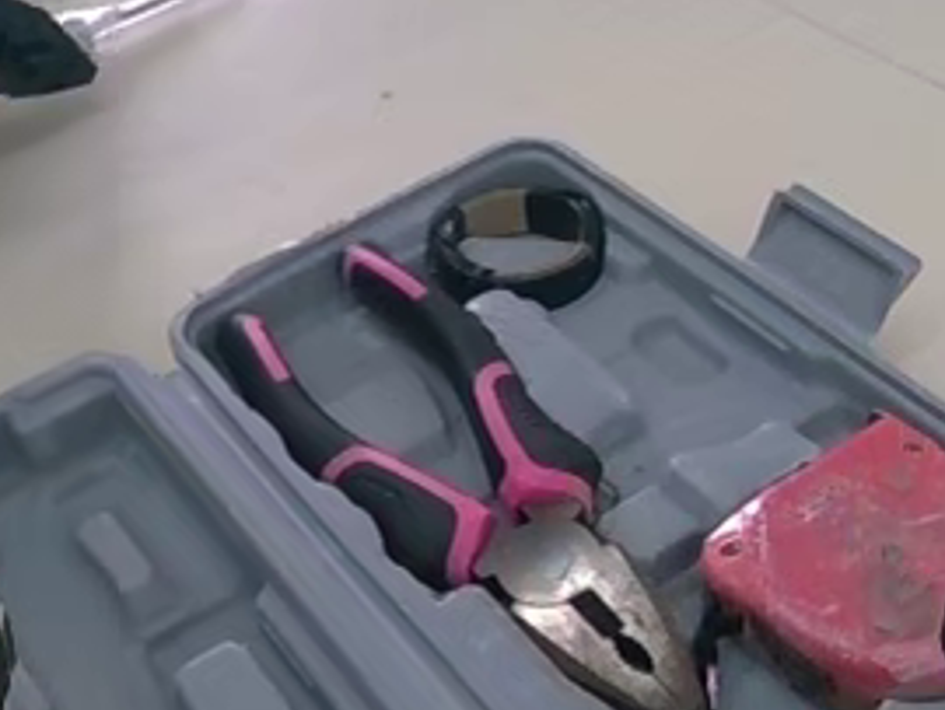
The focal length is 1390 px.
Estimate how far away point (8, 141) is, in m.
0.453
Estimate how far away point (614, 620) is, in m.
0.273
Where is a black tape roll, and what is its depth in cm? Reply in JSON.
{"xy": [565, 222], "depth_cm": 36.4}
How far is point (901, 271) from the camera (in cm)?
29.9
